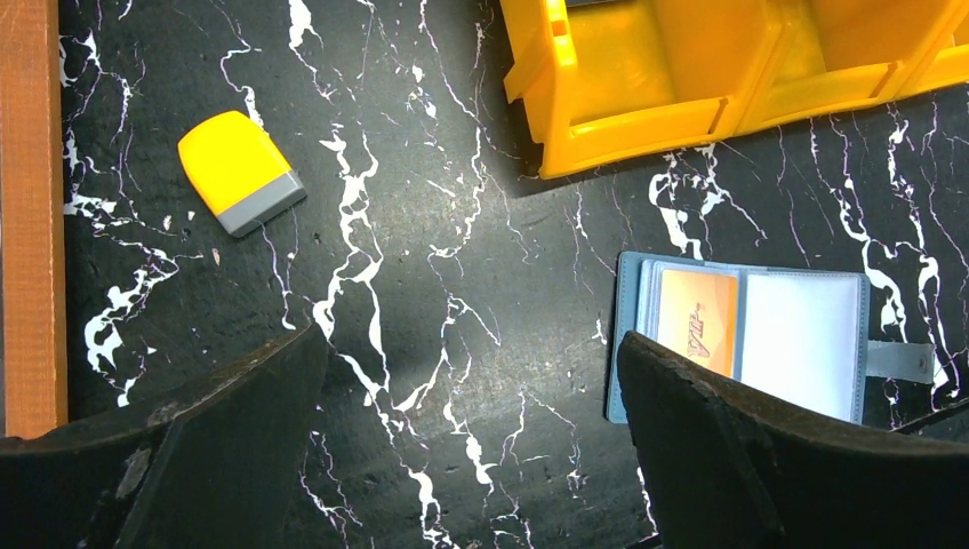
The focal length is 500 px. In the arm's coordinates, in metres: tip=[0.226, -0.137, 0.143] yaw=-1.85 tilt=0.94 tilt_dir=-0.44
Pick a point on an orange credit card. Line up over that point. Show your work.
Orange credit card: pixel (697, 294)
Spot straight below the gripper: (419, 322)
Gap right in the image ≈ 0.167 m
Gap up in the image ≈ 0.016 m
Image right, in the arm's axes = (cos(yaw), sin(yaw)) = (cos(-1.85), sin(-1.85)) = (-0.276, -0.961)
Image up, in the arm's axes = (-sin(yaw), cos(yaw)) = (0.961, -0.276)
Move = gap right × image right + gap up × image up = 0.167 × (-0.276, -0.961) + 0.016 × (0.961, -0.276) = (-0.031, -0.165) m
Goal = tip + move = (0.226, -0.137) + (-0.031, -0.165) = (0.195, -0.302) m
Length of the move = √((-0.031)² + (-0.165)²) = 0.168 m
Already lined up (within 0.02 m)? 0.168 ≥ 0.02, so no
